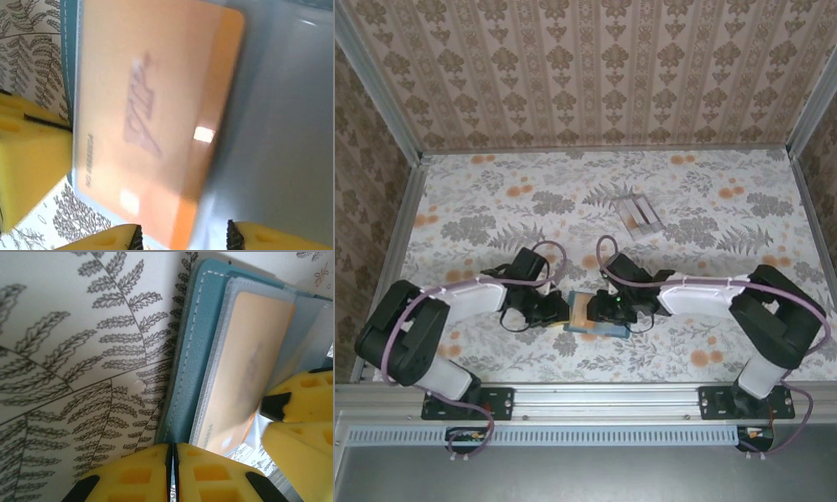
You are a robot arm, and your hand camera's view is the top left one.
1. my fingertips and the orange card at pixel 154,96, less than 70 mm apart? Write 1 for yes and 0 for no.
1
